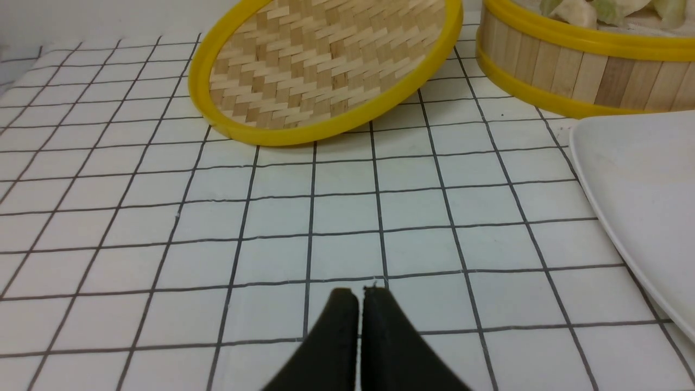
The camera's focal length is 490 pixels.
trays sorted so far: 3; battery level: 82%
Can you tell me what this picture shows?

A dark gripper points over a white tabletop with a dark grid, with a yellow-rimmed woven lid, a yellow-rimmed steamer-like basket holding pale and green items, and a smooth white object around the edges.

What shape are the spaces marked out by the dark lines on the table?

Four-sided, like squares

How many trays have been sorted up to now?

3 trays have been sorted so far.

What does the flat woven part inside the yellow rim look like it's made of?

It looks like woven strips of bamboo or a similar material.

Tell me the distance from the camera to the spot at pixel (160, 176). Tell me briefly.

14.5in from the camera.

How far is the spot at pixel (552, 159) located from the spot at (640, 180)? Tell me briefly.

roughly 2.4in

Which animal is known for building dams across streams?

The beaver

